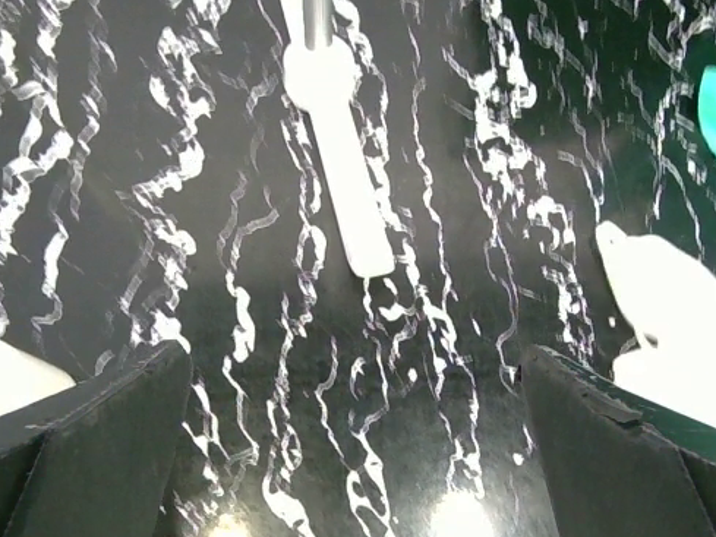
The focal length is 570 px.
The spot at pixel (441,32) or the spot at pixel (571,471), farther from camera? Tell me briefly.

The more distant is the spot at pixel (441,32).

Judging from the image, how far is the spot at pixel (441,32) from the spot at pixel (571,471), in centimeters? Tell me briefly.

That's roughly 47.7 centimetres.

Is the spot at pixel (570,6) nearer the camera than the spot at pixel (236,470), or is it the reverse? Tell me briefly.

Going with the spot at pixel (236,470).

So how far away from us is the spot at pixel (180,523) in this picture, in centimeters? Tell me briefly.

Roughly 36.0 centimetres.

